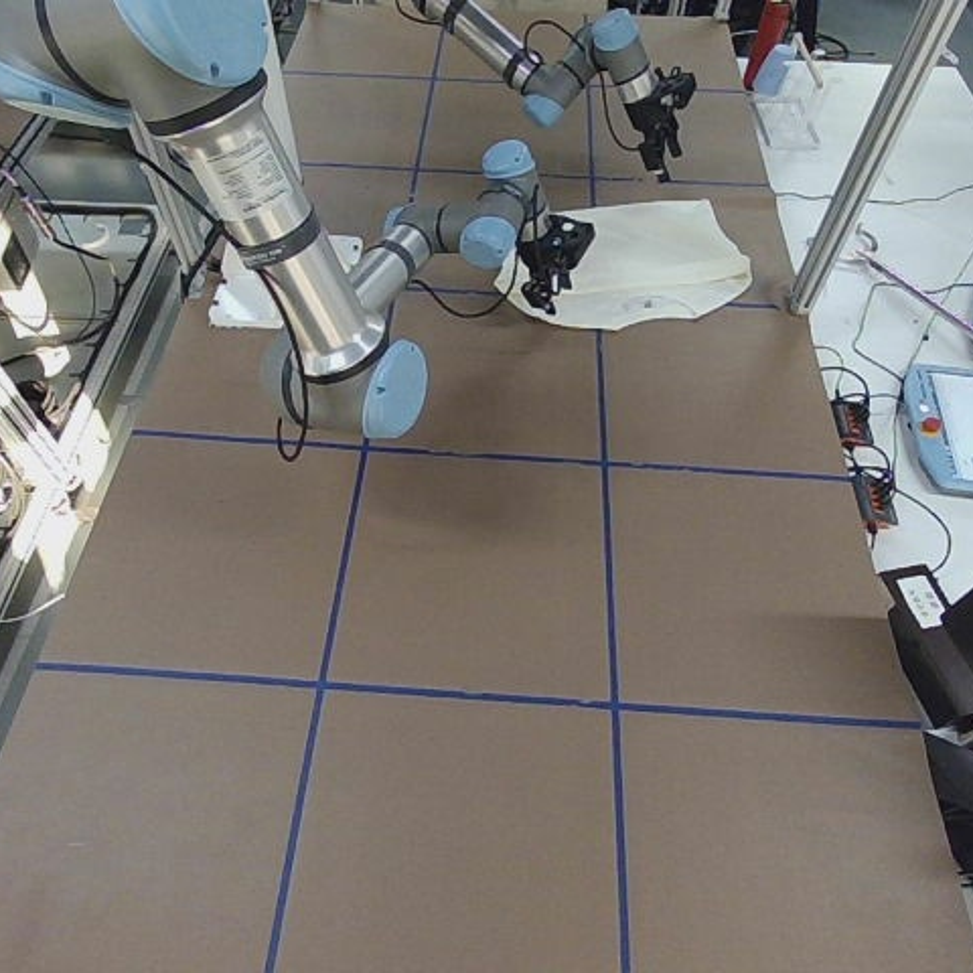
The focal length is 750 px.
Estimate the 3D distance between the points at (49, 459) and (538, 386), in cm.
146.7
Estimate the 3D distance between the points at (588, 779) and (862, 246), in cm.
140.0
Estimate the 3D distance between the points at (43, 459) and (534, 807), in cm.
171.8
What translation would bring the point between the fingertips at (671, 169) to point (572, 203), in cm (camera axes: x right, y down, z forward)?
-19.5, 4.3, 7.9
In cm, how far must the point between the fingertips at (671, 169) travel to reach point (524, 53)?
38.4
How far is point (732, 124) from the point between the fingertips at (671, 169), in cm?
41.1
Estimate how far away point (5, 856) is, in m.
0.90
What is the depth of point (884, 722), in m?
0.99
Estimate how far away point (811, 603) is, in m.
1.09
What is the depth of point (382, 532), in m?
1.16
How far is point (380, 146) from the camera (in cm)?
176.6
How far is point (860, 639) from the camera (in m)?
1.06
